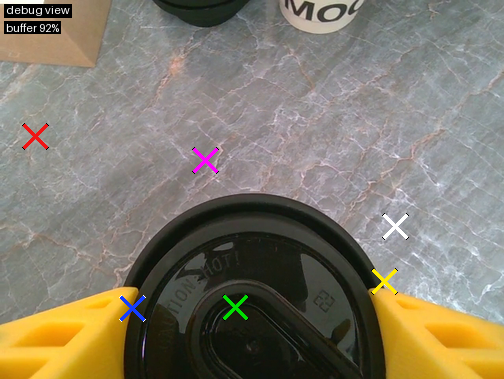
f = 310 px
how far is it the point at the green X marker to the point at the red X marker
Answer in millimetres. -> 216 mm or so.
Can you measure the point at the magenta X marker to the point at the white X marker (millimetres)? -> approx 130 mm
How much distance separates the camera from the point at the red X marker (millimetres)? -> 222 mm or so.
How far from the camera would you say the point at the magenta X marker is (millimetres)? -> Roughly 211 mm.
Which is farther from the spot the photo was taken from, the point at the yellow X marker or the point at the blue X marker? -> The point at the yellow X marker is the more distant one.
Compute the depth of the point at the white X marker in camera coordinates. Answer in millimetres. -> It's 195 mm away.
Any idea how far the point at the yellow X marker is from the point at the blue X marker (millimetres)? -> The distance is about 156 mm.
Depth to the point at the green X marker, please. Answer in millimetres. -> Approximately 85 mm.
